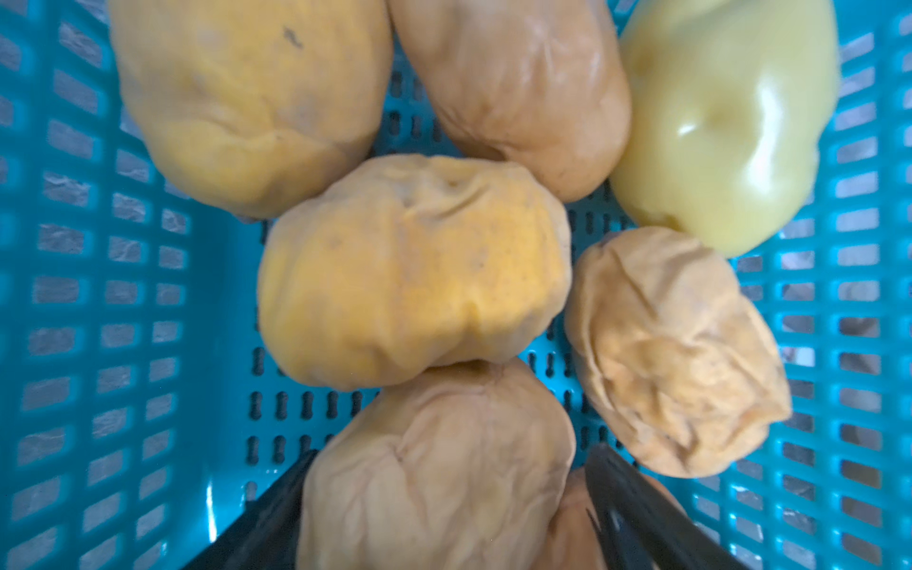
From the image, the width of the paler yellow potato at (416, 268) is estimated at 4.8 cm.
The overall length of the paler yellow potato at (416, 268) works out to 7.3 cm.
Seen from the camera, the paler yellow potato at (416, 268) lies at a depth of 6.5 cm.
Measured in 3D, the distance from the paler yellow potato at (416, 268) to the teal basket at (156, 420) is 9.9 cm.
